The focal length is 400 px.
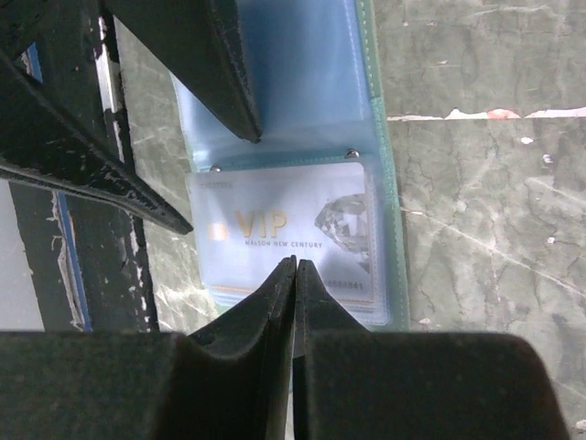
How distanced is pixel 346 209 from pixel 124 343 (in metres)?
0.13

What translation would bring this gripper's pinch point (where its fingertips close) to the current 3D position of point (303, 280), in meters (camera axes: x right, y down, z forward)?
(0.002, 0.000, -0.032)

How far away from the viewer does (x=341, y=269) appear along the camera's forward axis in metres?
0.16

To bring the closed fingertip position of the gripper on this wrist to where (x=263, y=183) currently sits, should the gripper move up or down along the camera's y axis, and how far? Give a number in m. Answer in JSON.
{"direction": "up", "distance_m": 0.034}

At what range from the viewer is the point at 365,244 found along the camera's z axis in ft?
0.51

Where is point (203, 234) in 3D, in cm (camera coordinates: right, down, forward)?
(-4.3, 0.7, 19.4)

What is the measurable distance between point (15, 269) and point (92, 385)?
34.7 centimetres

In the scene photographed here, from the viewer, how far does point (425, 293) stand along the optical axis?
16.3 centimetres

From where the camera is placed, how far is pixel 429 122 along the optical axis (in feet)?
0.48

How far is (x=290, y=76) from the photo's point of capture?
6.42 inches

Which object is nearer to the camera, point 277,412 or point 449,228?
point 277,412

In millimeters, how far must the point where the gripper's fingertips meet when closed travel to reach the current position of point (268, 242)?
31

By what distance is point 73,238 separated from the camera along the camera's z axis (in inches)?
10.69

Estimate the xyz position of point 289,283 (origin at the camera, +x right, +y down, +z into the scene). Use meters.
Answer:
(-0.001, 0.018, 0.116)

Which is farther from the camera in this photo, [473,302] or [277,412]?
[473,302]

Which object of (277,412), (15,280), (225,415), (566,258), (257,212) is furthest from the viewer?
(15,280)

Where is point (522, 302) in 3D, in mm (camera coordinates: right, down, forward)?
(87, 31, 145)

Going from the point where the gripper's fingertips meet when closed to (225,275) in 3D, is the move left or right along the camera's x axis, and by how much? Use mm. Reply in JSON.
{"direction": "left", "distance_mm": 33}

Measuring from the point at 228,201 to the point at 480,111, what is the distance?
110 millimetres

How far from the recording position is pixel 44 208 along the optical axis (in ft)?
0.89

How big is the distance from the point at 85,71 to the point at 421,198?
19.6 cm

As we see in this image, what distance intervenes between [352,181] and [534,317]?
86mm

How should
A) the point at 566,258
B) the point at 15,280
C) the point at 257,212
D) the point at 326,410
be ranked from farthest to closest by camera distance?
the point at 15,280 → the point at 257,212 → the point at 566,258 → the point at 326,410

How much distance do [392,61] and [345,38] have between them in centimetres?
2.0

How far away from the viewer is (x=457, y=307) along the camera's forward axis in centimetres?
15.8

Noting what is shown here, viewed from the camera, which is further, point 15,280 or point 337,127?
point 15,280

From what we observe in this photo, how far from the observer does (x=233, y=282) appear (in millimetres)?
192
